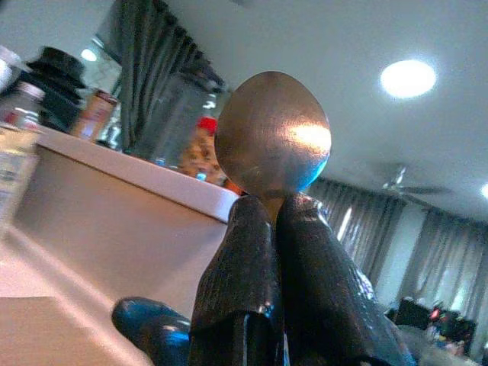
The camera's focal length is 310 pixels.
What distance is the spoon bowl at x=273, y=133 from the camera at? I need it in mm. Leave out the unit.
104
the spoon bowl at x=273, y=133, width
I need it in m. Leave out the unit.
0.044
